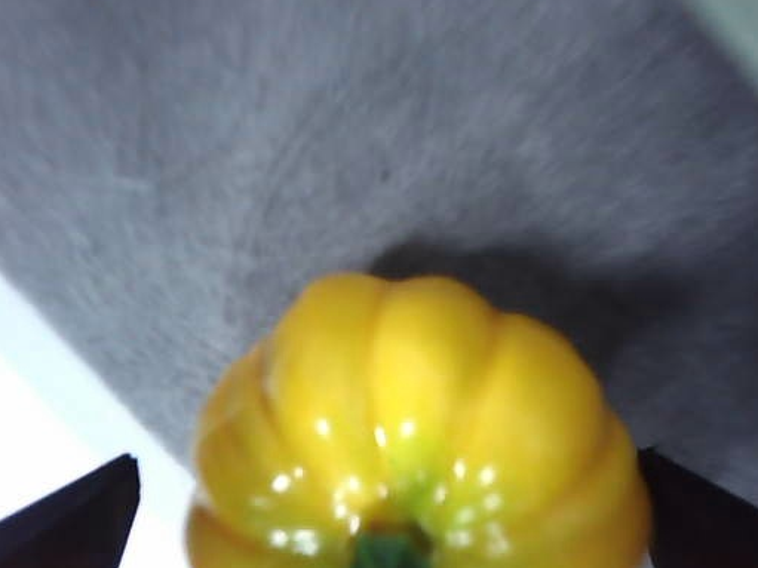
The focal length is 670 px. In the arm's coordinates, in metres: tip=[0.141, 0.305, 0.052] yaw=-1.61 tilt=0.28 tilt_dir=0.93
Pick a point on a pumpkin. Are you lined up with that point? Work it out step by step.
Pumpkin: at (419, 466)
Going straight down, the gripper lands at: (391, 474)
Error right in the picture ~ 0.009 m
Error up in the picture ~ 0.014 m
Picture right, in the arm's axes = (cos(yaw), sin(yaw)) = (cos(-1.61), sin(-1.61)) = (-0.039, -0.999)
Picture up, in the arm's axes = (-sin(yaw), cos(yaw)) = (0.999, -0.039)
Move = error right * picture right + error up * picture up = 0.009 * (-0.039, -0.999) + 0.014 * (0.999, -0.039) = (0.014, -0.010) m
Goal = tip + move = (0.141, 0.305) + (0.014, -0.010) = (0.155, 0.295) m
Length of the move = sqrt(0.014**2 + (-0.010)**2) = 0.017 m
Lined up (within 0.02 m)? 0.017 < 0.02, so yes
